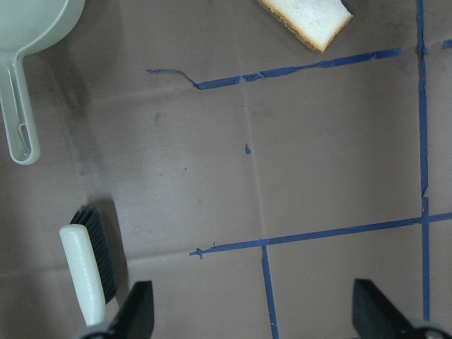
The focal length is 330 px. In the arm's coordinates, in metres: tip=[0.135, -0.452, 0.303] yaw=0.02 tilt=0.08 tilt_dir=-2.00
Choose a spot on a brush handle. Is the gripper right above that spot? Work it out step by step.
Brush handle: at (74, 236)
Spot straight below the gripper: (243, 170)
Gap right in the image ≈ -0.224 m
Gap up in the image ≈ -0.073 m
Image right, in the arm's axes = (cos(yaw), sin(yaw)) = (cos(0.02), sin(0.02)) = (1.000, 0.020)
Image up, in the arm's axes = (-sin(yaw), cos(yaw)) = (-0.020, 1.000)
Move = gap right * image right + gap up * image up = -0.224 * (1.000, 0.020) + (-0.073) * (-0.020, 1.000) = (-0.223, -0.077) m
Target = tip + move = (0.135, -0.452) + (-0.223, -0.077) = (-0.088, -0.529) m
Length of the move = sqrt((-0.223)^2 + (-0.077)^2) = 0.236 m
Lined up (within 0.02 m)? 0.236 >= 0.02, so no
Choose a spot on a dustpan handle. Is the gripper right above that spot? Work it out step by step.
Dustpan handle: at (15, 99)
Spot straight below the gripper: (243, 170)
Gap right in the image ≈ -0.267 m
Gap up in the image ≈ 0.105 m
Image right, in the arm's axes = (cos(yaw), sin(yaw)) = (cos(0.02), sin(0.02)) = (1.000, 0.020)
Image up, in the arm's axes = (-sin(yaw), cos(yaw)) = (-0.020, 1.000)
Move = gap right * image right + gap up * image up = -0.267 * (1.000, 0.020) + 0.105 * (-0.020, 1.000) = (-0.269, 0.100) m
Target = tip + move = (0.135, -0.452) + (-0.269, 0.100) = (-0.134, -0.352) m
Length of the move = sqrt((-0.269)^2 + 0.100^2) = 0.287 m
Lined up (within 0.02 m)? 0.287 >= 0.02, so no
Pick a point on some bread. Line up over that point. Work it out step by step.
Bread: at (316, 20)
Spot straight below the gripper: (243, 170)
Gap right in the image ≈ 0.092 m
Gap up in the image ≈ 0.191 m
Image right, in the arm's axes = (cos(yaw), sin(yaw)) = (cos(0.02), sin(0.02)) = (1.000, 0.020)
Image up, in the arm's axes = (-sin(yaw), cos(yaw)) = (-0.020, 1.000)
Move = gap right * image right + gap up * image up = 0.092 * (1.000, 0.020) + 0.191 * (-0.020, 1.000) = (0.088, 0.193) m
Target = tip + move = (0.135, -0.452) + (0.088, 0.193) = (0.223, -0.259) m
Length of the move = sqrt(0.088^2 + 0.193^2) = 0.212 m
Already lined up (within 0.02 m)? 0.212 >= 0.02, so no
